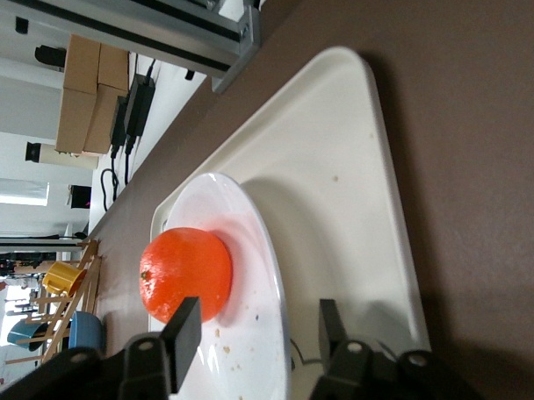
**Distance, please: fingertips to the plate at <242, 358>.**
83 millimeters, roughly.

**Moving forward 99 millimeters along where it's aimed, does the hand stay short of the orange at <186, 263>? Return a boolean.**
False

**Is the gripper's aim off the orange at <186, 263> by no more than 40 millimeters? Return a boolean.**
False

